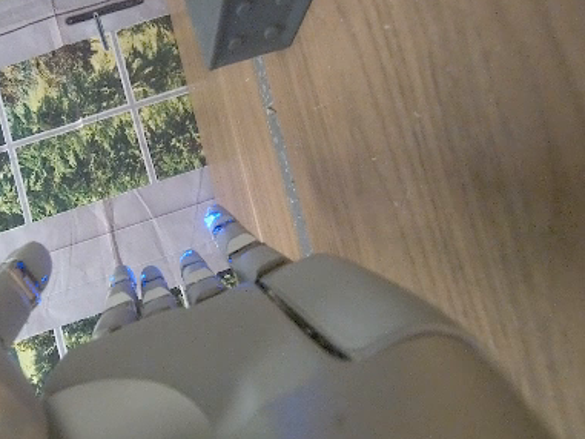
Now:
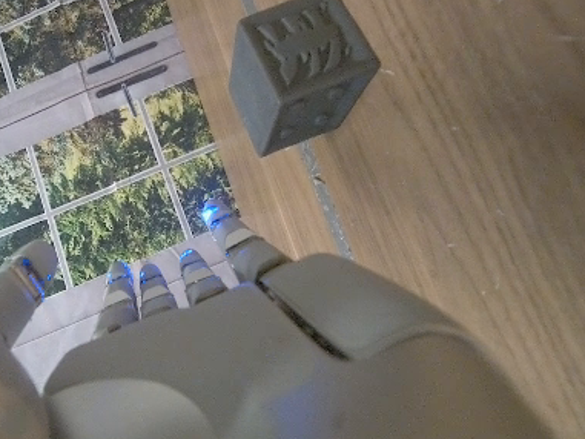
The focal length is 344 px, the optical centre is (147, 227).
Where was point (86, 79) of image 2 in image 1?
[56, 3]
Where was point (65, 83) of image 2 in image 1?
[32, 5]
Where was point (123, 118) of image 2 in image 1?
[93, 51]
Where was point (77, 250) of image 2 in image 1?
[38, 186]
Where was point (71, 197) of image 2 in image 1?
[34, 130]
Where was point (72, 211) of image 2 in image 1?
[35, 144]
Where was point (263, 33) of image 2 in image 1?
out of view
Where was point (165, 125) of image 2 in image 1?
[137, 62]
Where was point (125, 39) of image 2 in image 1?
out of view
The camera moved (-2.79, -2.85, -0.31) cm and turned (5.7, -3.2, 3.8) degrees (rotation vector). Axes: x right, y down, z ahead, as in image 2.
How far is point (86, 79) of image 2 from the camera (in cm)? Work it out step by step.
Same point in image 1: (56, 3)
Lens distortion: small, but non-square pixels can throw off triangulation
Depth: about 57.2 cm
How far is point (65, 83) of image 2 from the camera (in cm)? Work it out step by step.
Same point in image 1: (32, 5)
Lens distortion: small, but non-square pixels can throw off triangulation
Depth: about 57.4 cm
